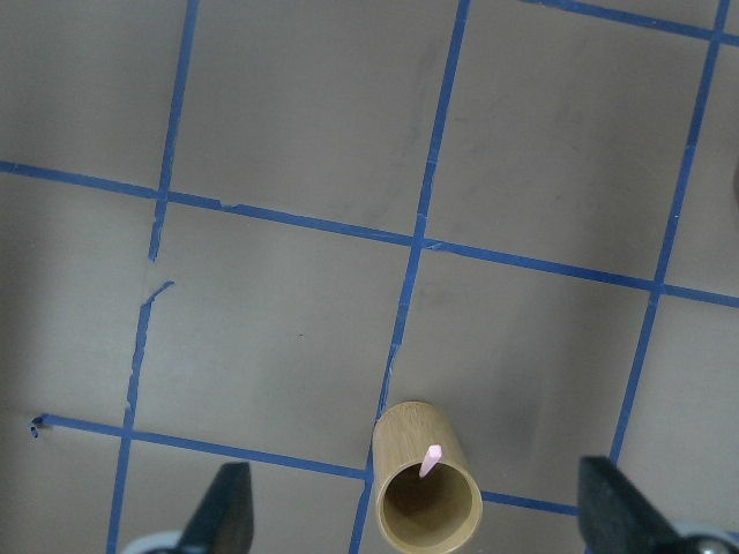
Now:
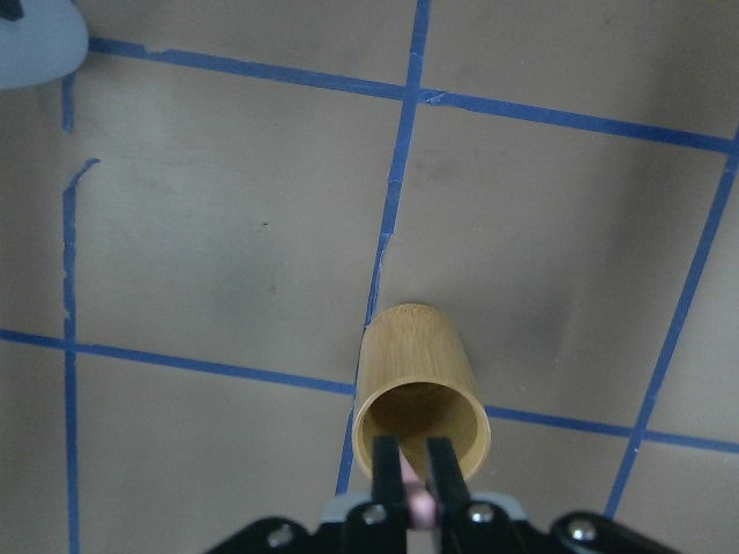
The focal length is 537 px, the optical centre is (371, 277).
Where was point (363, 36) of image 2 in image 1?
[383, 201]
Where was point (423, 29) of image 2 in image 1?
[426, 198]
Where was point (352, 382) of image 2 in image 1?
[364, 467]
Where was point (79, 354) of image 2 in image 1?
[133, 441]
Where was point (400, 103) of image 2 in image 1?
[409, 248]
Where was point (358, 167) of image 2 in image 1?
[376, 294]
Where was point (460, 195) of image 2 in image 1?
[453, 317]
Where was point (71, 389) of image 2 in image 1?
[121, 472]
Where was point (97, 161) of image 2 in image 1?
[172, 283]
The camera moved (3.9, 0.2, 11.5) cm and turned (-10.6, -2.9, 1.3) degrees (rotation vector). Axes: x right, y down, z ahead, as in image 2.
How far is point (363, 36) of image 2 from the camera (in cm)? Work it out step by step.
Same point in image 1: (383, 201)
Lens distortion: small
With the camera's turn undone = (383, 201) rotated by (10.6, 2.9, -1.3) degrees = (409, 95)
Shift in y = 95 - 36 = 59 px
Pixels from centre = 95 - 277 = -182 px
Depth = (focal length · move down - pixels from centre · move ahead) / shift = (537 · 0.2 - (-182) · 11.5) / 59 = (107.4 - (-2093)) / 59 = 2200.4 / 59 = 37.3 cm
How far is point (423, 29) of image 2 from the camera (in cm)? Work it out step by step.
Same point in image 1: (426, 198)
Lens distortion: small
With the camera's turn undone = (426, 198) rotated by (10.6, 2.9, -1.3) degrees = (454, 90)
Shift in y = 90 - 29 = 61 px
Pixels from centre = 90 - 277 = -187 px
Depth = (focal length · move down - pixels from centre · move ahead) / shift = (537 · 0.2 - (-187) · 11.5) / 61 = (107.4 - (-2150.5)) / 61 = 2257.9 / 61 = 37.0 cm
